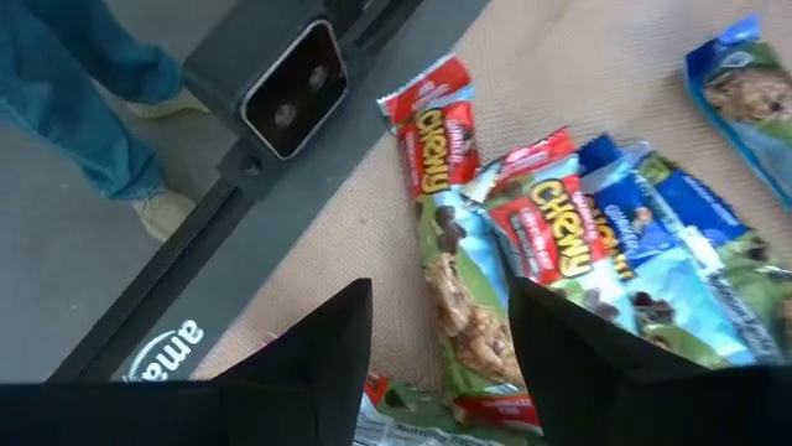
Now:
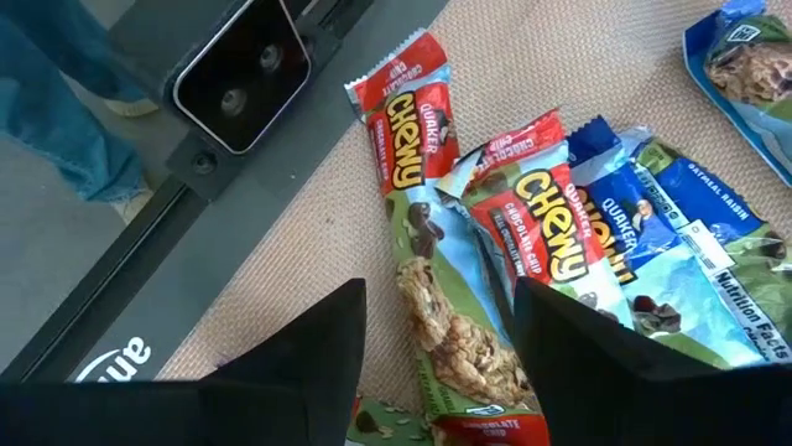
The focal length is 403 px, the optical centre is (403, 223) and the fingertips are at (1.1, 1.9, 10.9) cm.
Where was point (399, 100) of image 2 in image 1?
[428, 115]
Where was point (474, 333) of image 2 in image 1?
[492, 321]
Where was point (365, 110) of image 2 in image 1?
[396, 123]
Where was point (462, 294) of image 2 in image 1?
[481, 286]
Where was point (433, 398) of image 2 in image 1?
[454, 378]
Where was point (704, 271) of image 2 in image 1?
[697, 271]
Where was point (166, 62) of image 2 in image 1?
[237, 83]
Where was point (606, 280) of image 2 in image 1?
[609, 277]
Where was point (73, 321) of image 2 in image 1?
[135, 305]
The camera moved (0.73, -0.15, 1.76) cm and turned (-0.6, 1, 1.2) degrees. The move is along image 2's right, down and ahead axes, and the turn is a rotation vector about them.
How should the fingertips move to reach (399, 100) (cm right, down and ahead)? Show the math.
Match in image 1: (428, 115)
Lens distortion: small
Corrected for the turn = (428, 115) rotated by (0.6, -1, -1.2) degrees = (419, 110)
Parallax in x = 419 − 399 = 20 px
Pixels from centre = 419 − 403 = 16 px
Depth = (focal length × move right − pixels from centre × move ahead) ÷ parallax = (403 × 0.73 − 16 × 1.76) ÷ 20 = (294.19 − 28.16) ÷ 20 = 266.03 ÷ 20 = 13.3 cm
Right of the camera = (x − centre x) × depth ÷ focal length = (399 − 403) × 13.3 ÷ 403 = -0.1 cm
Down from the camera = (y − centre y) × depth ÷ focal length = (100 − 223) × 13.3 ÷ 403 = -4.1 cm
From the fingertips = (right, down, depth) − fingertips = (-0.1, -4.1, 13.3) − (1.1, 1.9, 10.9) = (-1.2, -6.0, 2.4) cm
Would closing now pinch that exact spot? no
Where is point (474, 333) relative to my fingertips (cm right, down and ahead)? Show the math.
Match in image 1: (492, 321)
Lens distortion: small
Corrected for the turn = (492, 321) rotated by (0.6, -1, -1.2) degrees = (486, 314)
Parallax in y = 314 − 333 = -19 px
Pixels from centre = 314 − 223 = 91 px
Depth = (focal length × move down − pixels from centre × move ahead) ÷ parallax = (403 × (-0.15) − 91 × 1.76) ÷ (-19) = (-60.45 − 160.16) ÷ (-19) = -220.61 ÷ (-19) = 11.6 cm
Right of the camera = (x − centre x) × depth ÷ focal length = (474 − 403) × 11.6 ÷ 403 = 2.0 cm
Down from the camera = (y − centre y) × depth ÷ focal length = (333 − 223) × 11.6 ÷ 403 = 3.2 cm
From the fingertips = (right, down, depth) − fingertips = (2.0, 3.2, 11.6) − (1.1, 1.9, 10.9) = (0.9, 1.3, 0.7) cm
Would closing now pinch that exact spot? maybe
